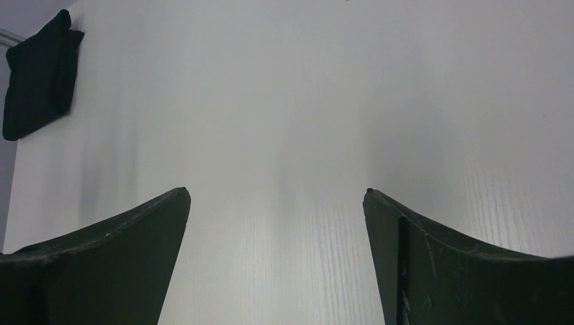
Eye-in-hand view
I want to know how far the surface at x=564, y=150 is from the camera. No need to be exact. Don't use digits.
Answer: Twenty centimetres
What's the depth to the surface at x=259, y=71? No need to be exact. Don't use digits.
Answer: Thirty-four centimetres
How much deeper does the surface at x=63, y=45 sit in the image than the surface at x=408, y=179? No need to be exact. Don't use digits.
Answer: Thirty-two centimetres
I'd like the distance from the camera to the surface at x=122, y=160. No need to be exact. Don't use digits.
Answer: Forty-five centimetres
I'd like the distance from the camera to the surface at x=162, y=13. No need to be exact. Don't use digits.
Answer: Forty-six centimetres
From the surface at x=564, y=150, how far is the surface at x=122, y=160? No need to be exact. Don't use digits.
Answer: Fifty-one centimetres
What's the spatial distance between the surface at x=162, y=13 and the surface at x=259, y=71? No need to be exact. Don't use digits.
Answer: Twenty-four centimetres
